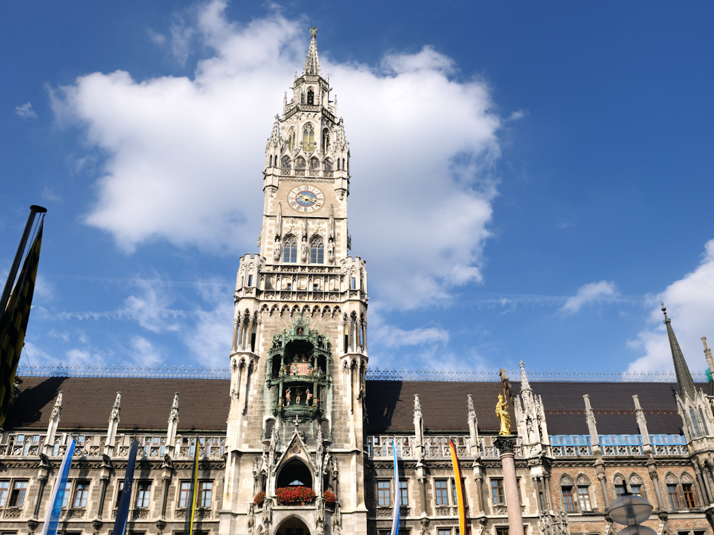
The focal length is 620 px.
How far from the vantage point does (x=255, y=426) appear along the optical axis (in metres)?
38.3

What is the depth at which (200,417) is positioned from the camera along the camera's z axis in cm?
4232

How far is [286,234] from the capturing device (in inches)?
1828

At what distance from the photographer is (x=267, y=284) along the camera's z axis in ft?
142

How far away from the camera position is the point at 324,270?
44.2 metres

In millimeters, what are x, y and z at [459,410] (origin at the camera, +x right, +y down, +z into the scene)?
(7467, 10392, 44432)

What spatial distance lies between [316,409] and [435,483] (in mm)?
9228

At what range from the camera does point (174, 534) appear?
37.1m

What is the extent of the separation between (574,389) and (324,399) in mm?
21484

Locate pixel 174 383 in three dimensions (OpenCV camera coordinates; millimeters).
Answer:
(-13445, 8626, 46550)

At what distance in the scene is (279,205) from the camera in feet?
157

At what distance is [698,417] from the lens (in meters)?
41.2

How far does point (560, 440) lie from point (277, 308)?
70.6 ft

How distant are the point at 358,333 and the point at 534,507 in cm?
1587

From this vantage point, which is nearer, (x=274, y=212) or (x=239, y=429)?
(x=239, y=429)

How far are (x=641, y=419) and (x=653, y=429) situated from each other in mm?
2145

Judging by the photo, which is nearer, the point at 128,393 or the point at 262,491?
the point at 262,491

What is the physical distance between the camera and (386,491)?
128 ft

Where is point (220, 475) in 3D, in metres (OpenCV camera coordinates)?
(-8.38, 12.89, 38.69)

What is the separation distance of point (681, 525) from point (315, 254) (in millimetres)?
30747

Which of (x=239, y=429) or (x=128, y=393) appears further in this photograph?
(x=128, y=393)
